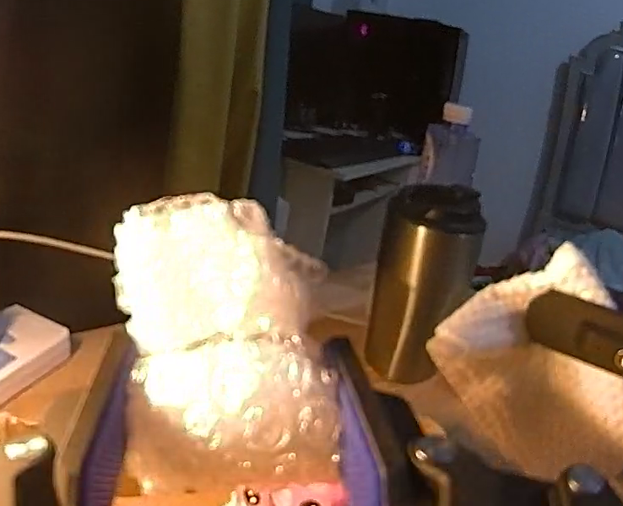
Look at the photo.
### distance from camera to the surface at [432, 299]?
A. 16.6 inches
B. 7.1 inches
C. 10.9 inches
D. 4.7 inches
A

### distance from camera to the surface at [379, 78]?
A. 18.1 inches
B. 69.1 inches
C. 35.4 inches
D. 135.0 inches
B

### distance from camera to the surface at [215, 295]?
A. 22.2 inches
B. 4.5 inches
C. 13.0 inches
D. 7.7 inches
B

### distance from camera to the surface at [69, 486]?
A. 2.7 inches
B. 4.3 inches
A

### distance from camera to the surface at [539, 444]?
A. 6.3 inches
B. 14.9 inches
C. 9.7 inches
A

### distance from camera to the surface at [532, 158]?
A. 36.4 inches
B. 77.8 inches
B

